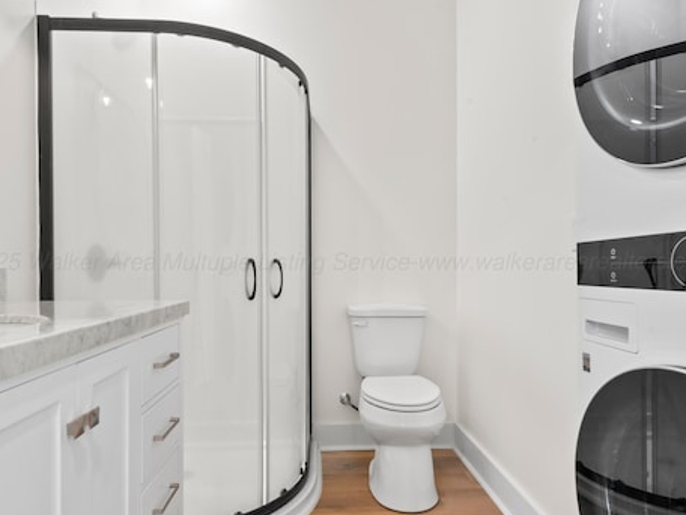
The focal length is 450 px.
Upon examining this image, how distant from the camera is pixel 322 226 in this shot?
2.39 m

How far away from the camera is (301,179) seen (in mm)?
2007

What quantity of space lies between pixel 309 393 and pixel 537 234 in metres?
1.31

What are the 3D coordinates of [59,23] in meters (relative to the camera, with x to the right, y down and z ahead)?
(-0.97, -0.80, 1.53)

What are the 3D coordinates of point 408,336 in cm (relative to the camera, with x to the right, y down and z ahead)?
(32, 39, 223)

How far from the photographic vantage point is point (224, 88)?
5.50ft

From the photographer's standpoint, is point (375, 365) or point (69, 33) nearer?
point (69, 33)

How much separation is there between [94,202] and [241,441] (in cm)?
102

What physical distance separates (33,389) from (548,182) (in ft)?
4.94

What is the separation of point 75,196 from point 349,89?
1470 millimetres

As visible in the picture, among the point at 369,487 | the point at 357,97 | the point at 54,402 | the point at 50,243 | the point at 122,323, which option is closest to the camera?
the point at 54,402

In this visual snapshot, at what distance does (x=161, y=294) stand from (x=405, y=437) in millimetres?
1079

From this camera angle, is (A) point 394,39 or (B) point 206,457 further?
(A) point 394,39

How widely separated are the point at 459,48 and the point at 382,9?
1.52ft

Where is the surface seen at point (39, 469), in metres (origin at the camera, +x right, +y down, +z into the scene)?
(-0.42, 0.29, 0.61)

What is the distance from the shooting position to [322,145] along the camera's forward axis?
94.3 inches

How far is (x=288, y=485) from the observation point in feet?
5.82

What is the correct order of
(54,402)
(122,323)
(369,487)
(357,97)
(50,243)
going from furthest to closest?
1. (357,97)
2. (369,487)
3. (50,243)
4. (122,323)
5. (54,402)

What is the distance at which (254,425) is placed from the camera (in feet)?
5.62

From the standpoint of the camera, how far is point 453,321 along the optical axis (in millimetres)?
2444

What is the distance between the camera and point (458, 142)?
8.00 ft

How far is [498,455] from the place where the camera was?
1898mm

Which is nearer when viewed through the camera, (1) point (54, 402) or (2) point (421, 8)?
(1) point (54, 402)
